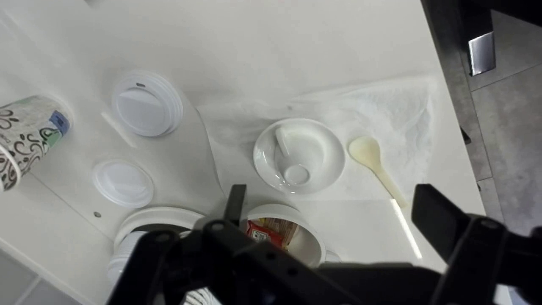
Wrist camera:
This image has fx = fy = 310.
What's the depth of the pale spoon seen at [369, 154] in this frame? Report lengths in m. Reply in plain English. That's 0.394 m.
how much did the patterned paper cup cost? can't tell from the photo
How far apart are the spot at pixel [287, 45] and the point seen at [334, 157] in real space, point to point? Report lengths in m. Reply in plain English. They're about 0.150 m apart.
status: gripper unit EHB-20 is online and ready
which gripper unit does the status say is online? the status says unit EHB-20 is online.
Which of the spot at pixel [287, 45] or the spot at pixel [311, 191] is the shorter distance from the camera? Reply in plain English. Looks like the spot at pixel [287, 45].
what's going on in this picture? a dark gripper hovers over a white table with a small white bowl, a pale spoon, cup lids, a patterned paper cup and some white containers.
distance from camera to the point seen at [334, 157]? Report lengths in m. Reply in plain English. About 0.397 m.
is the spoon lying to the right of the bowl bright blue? no, it's a pale cream color
